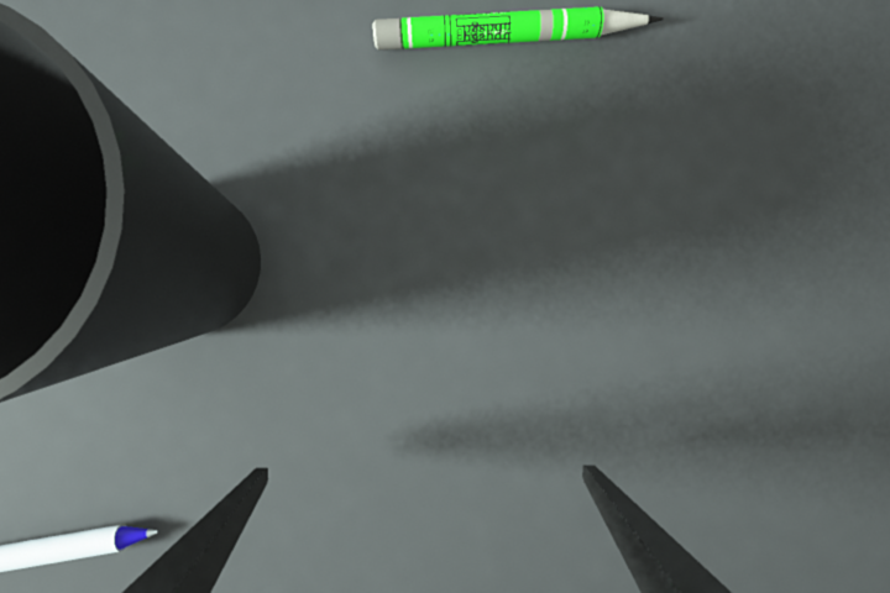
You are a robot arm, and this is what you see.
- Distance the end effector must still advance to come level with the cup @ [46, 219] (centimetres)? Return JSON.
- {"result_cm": 0.6}
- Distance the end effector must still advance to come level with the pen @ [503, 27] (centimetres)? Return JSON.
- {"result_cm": 4.1}
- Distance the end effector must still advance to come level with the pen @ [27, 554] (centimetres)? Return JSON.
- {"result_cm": 0.8}
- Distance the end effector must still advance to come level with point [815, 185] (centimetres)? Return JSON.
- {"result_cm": 3.6}
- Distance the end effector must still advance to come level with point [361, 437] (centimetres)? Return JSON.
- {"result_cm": 2.1}
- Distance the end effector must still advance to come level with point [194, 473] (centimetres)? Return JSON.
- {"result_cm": 2.1}
